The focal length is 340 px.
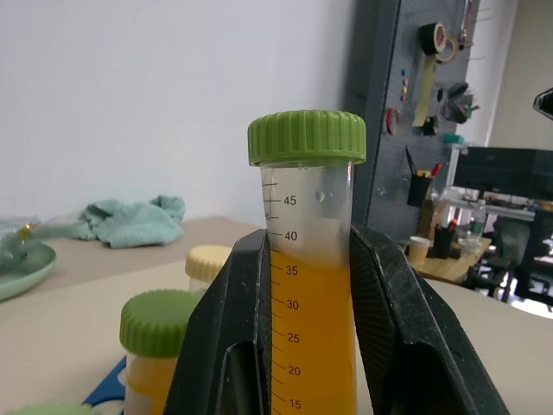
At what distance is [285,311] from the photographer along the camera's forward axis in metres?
0.09

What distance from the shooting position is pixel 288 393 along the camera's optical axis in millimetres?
97

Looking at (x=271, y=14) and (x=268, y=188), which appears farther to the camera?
(x=271, y=14)

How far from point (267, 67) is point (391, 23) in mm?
477

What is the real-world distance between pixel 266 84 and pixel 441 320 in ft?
2.82

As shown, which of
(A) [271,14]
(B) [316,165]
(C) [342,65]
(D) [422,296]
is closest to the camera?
(D) [422,296]

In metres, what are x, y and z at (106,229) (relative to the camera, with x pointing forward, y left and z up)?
(0.557, 0.279, -0.035)

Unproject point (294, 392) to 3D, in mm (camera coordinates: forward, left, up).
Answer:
(97, -6, -53)

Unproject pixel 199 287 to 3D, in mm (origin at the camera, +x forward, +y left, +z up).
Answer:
(189, 42, -44)

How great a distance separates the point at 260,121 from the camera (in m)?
0.09

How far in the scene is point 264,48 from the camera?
82.3 cm

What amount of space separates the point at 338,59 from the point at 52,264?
0.99 meters

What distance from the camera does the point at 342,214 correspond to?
0.301 ft

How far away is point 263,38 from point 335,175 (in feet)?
2.72

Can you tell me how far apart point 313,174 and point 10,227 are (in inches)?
16.45

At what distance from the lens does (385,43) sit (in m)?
1.05

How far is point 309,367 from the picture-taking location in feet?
0.31

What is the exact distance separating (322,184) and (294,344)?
0.04 m

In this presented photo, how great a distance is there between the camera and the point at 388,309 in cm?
6.3

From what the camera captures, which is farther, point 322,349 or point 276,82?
point 276,82

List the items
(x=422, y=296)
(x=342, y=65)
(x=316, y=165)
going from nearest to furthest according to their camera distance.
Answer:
(x=422, y=296) < (x=316, y=165) < (x=342, y=65)

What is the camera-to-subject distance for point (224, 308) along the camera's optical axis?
0.212 feet

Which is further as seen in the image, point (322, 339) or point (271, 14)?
point (271, 14)
